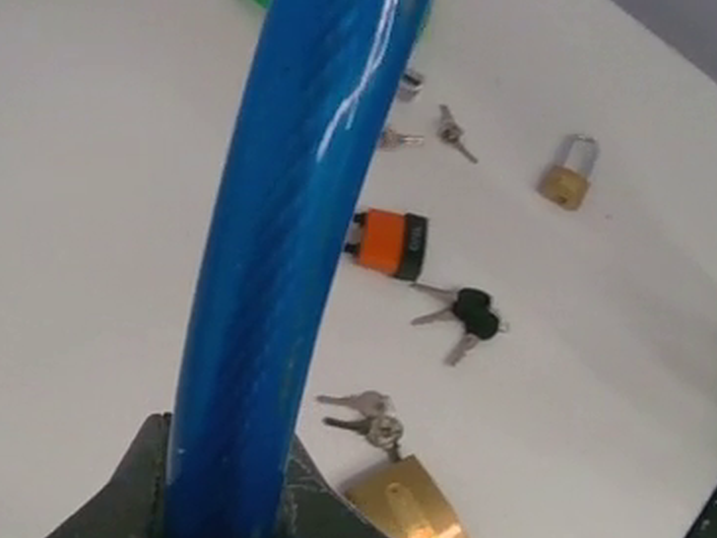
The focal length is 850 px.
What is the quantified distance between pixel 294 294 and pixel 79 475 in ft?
1.380

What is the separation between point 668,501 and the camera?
57.0cm

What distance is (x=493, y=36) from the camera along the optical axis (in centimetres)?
74.3

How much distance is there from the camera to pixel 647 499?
565 mm

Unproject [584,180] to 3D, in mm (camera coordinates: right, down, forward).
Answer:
(166, -65, 675)

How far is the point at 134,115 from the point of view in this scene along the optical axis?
1.937 feet

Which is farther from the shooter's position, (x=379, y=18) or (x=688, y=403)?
(x=688, y=403)

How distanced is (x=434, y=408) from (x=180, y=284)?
181 mm

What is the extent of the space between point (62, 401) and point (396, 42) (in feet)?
1.462

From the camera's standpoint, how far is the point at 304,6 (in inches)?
2.84

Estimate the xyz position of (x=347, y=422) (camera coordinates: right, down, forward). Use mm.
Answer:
(-8, 95, 523)

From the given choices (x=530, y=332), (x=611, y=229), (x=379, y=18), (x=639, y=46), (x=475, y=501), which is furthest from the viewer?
(x=639, y=46)

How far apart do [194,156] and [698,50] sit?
0.519 m

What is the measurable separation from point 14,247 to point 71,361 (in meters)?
0.086

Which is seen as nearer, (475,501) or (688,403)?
(475,501)

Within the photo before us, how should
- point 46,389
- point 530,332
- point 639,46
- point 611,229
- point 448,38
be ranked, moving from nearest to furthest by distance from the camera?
point 46,389, point 530,332, point 611,229, point 448,38, point 639,46

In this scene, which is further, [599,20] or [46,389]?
[599,20]

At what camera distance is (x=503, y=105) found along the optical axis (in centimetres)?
70.5

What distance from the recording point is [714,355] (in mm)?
643

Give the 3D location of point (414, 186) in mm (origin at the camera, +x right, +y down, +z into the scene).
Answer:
(38, -59, 635)

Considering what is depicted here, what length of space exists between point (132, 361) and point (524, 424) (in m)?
0.255

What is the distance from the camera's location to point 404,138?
2.149 ft

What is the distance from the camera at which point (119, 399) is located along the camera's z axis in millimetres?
484
